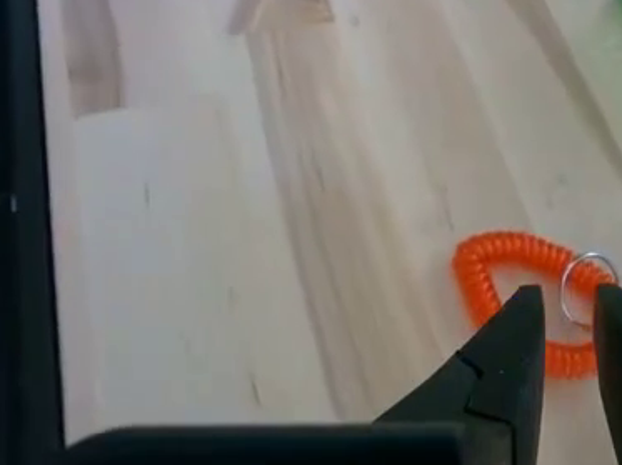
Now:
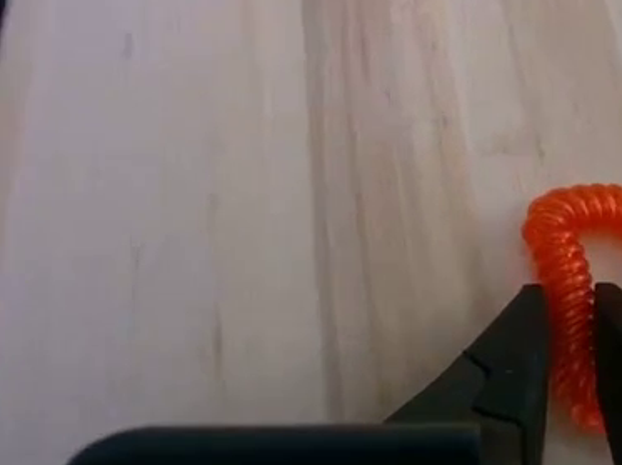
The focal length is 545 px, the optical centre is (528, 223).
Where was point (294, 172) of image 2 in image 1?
[282, 262]
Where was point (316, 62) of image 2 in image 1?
[283, 181]
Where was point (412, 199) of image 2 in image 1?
[367, 268]
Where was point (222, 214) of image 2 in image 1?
[238, 299]
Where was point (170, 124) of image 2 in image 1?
[189, 242]
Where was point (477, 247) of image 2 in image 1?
[416, 294]
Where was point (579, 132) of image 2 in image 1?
[475, 203]
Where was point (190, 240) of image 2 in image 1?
[220, 321]
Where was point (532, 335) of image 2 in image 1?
on the gripper
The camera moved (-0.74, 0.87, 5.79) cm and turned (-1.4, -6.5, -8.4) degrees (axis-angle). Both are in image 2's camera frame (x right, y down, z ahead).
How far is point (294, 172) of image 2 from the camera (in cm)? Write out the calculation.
Match in image 1: (282, 262)
Lens distortion: small
Corrected for the turn = (282, 262) rotated by (1.4, 6.5, 8.4) degrees = (351, 217)
Disparity in x = 351 − 294 = 57 px
Pixels from centre = 351 − 528 = -177 px
Depth = (focal length × move right − pixels from centre × move ahead) ÷ disparity = (545 × (-0.74) − (-177) × 5.79) ÷ 57 = (-403.3 − (-1024.83)) ÷ 57 = 621.53 ÷ 57 = 10.9 cm
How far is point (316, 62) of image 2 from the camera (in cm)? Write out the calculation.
Match in image 1: (283, 181)
Lens distortion: small
Corrected for the turn = (283, 181) rotated by (1.4, 6.5, 8.4) degrees = (362, 140)
Disparity in y = 140 − 62 = 78 px
Pixels from centre = 140 − 223 = -83 px
Depth = (focal length × move down − pixels from centre × move ahead) ÷ disparity = (545 × 0.87 − (-83) × 5.79) ÷ 78 = (474.15 − (-480.57)) ÷ 78 = 954.72 ÷ 78 = 12.2 cm
